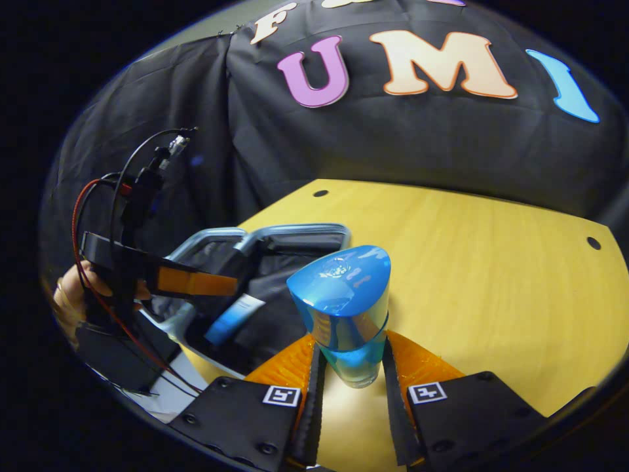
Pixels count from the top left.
farther from viewpoint the point at (339, 93) vs the point at (423, 291) = The point at (339, 93)
camera range to the wooden table at (489, 276) = 10 inches
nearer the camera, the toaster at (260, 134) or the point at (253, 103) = Not in frame
